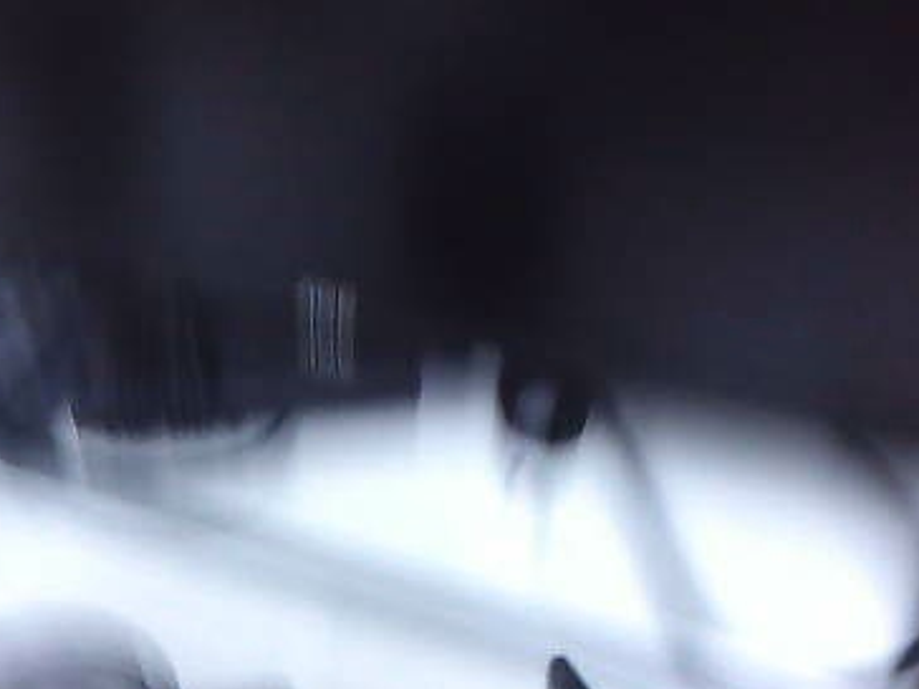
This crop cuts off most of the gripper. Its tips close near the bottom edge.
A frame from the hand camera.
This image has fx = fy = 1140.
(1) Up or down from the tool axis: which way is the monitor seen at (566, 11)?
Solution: You'd move down.
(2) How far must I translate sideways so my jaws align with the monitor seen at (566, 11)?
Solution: From here, 5.6 centimeters to the right.
